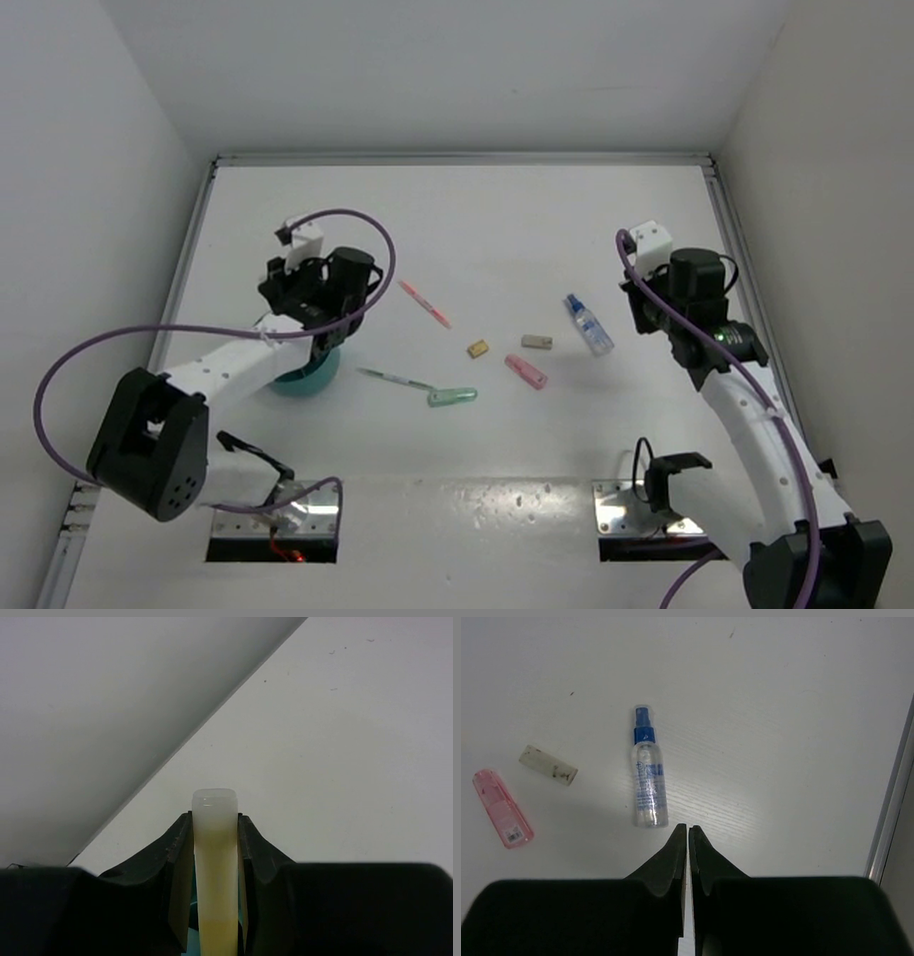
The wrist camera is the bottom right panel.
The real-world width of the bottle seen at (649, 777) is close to 3.5cm.
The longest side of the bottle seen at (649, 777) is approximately 12.8cm.
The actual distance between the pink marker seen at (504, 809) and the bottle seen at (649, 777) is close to 14.6cm.
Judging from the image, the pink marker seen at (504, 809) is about 8.6cm long.
